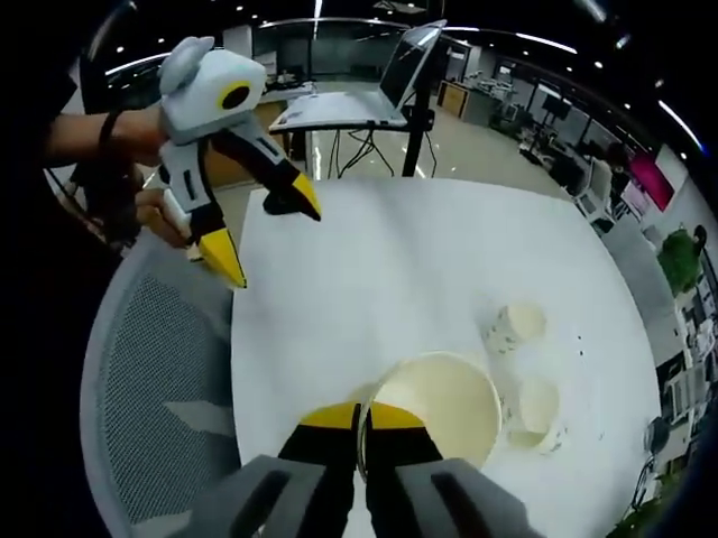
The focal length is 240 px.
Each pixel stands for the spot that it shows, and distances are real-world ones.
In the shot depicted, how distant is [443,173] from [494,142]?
2109 mm

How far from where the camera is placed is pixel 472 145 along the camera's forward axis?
2.525 metres

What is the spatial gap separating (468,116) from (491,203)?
4.161 m

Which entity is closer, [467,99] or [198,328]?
[198,328]

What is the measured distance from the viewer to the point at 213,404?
242 mm

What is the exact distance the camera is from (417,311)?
0.328 metres

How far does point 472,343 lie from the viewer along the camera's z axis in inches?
12.04

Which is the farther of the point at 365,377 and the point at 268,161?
the point at 365,377

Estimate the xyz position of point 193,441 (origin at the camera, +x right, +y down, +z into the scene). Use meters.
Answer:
(-0.205, 0.189, 0.186)

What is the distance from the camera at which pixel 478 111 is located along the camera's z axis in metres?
2.976

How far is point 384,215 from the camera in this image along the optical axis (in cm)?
43.2

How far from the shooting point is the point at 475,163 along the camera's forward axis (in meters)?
2.175

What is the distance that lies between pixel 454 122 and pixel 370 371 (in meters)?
4.378

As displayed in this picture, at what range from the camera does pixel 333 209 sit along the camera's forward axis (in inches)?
17.03

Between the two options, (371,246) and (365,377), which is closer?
(365,377)

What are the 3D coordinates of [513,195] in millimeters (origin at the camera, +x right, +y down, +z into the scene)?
(461, -276, 563)

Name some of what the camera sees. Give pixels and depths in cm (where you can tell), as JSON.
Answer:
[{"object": "chair", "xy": [156, 381]}, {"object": "stand", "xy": [359, 101], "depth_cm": 45.1}, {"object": "white paper cup", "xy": [434, 405]}]

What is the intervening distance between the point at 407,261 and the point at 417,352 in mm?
150
